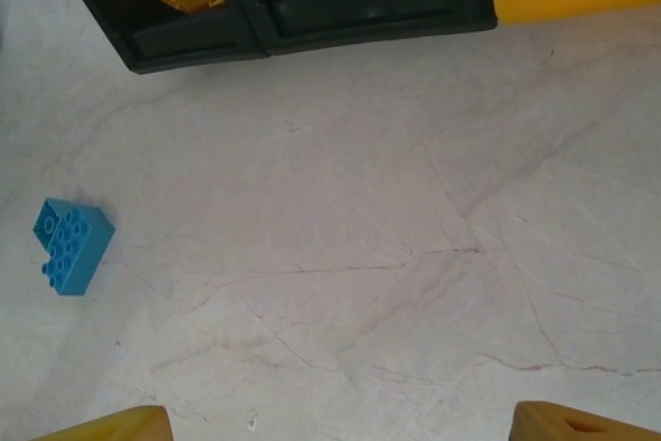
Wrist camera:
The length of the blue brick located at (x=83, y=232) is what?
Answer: ~2.7 inches.
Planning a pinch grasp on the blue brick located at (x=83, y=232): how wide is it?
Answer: ~1.6 inches.
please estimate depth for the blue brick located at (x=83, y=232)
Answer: ~14.4 inches.
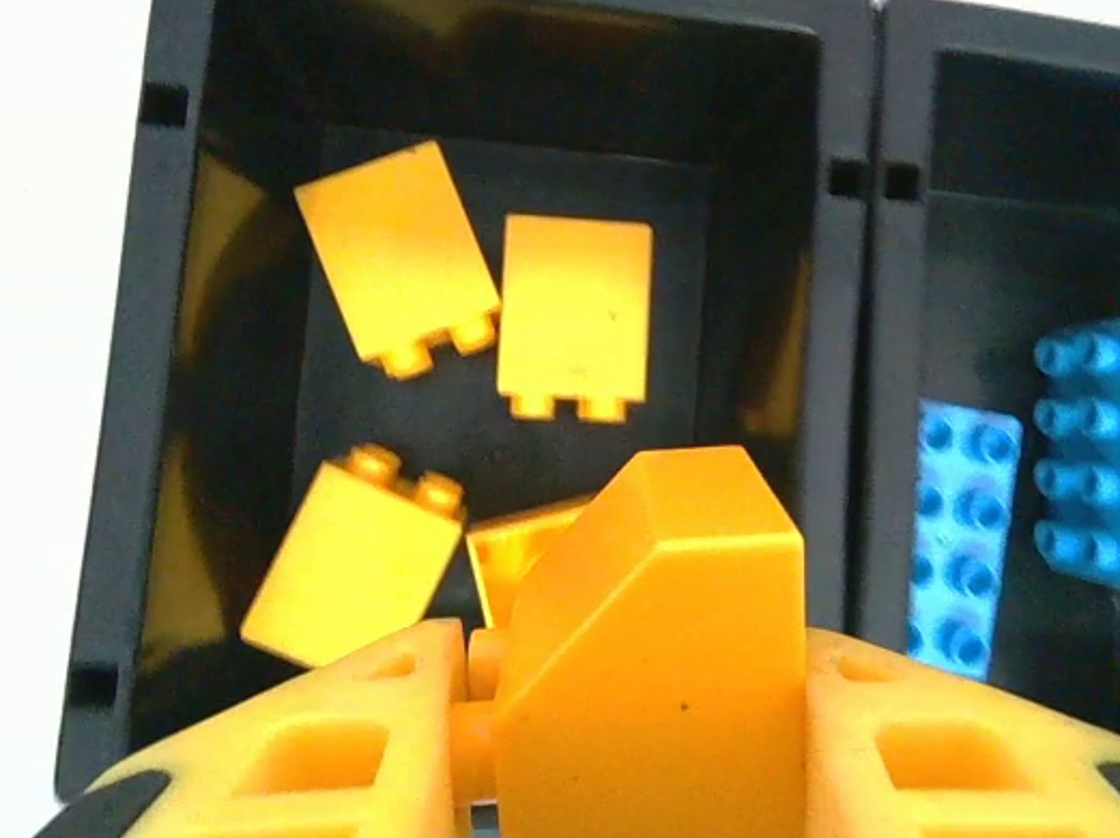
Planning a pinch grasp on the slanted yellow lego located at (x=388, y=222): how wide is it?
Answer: ~1.2 inches.
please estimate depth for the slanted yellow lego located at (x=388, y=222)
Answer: ~7.0 inches.
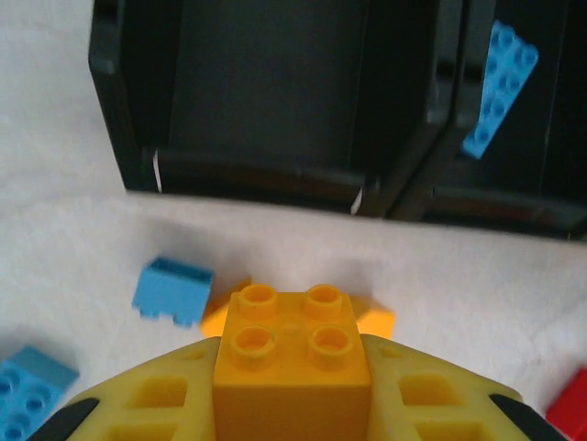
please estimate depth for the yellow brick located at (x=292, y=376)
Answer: ~2.7 inches.
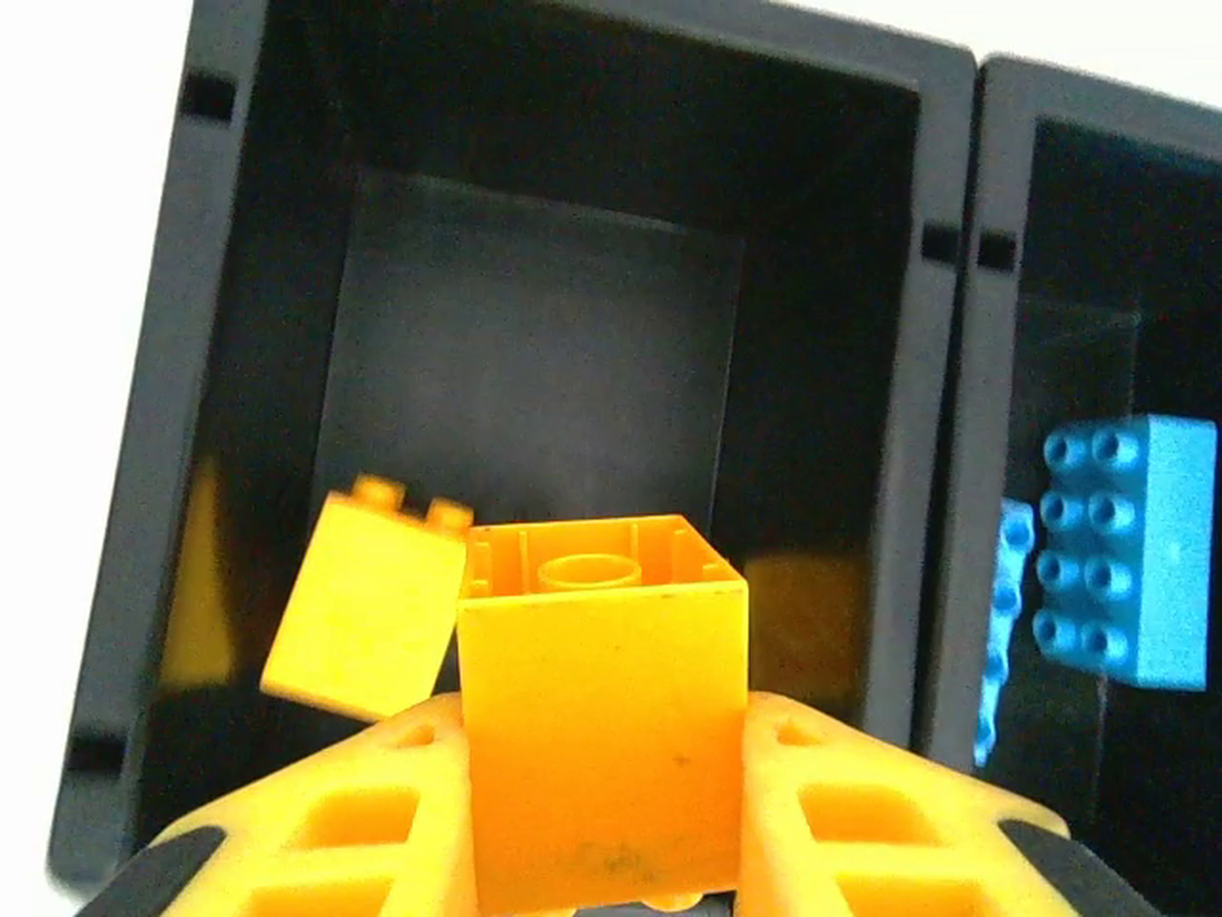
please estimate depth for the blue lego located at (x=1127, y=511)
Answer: ~7.0 inches.
